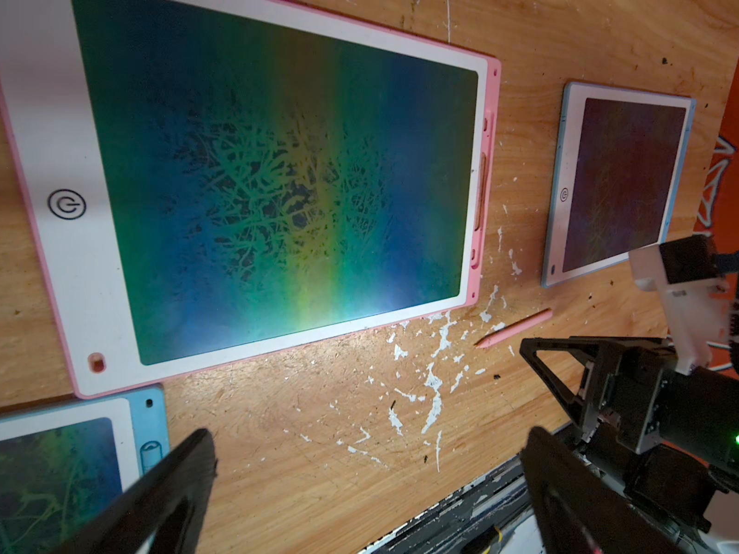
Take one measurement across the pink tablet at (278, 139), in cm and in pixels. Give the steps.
Physical span ≈ 29.4 cm
Edge pixels: (26, 200), (498, 87)
Span in the image = √((498 - 26)² + (200 - 87)²) = 485 px
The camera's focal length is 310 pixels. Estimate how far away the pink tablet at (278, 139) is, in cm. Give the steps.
Depth = focal length × physical span / span in the image = 310 × 29.4 / 485 = 18.8 cm
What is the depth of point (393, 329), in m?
0.254
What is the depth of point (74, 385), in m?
0.157
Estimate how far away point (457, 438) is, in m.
0.329
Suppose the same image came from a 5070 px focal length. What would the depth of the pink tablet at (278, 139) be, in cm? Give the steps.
Depth = focal length × physical span / span in the image = 5070 × 29.4 / 485 = 307.3 cm
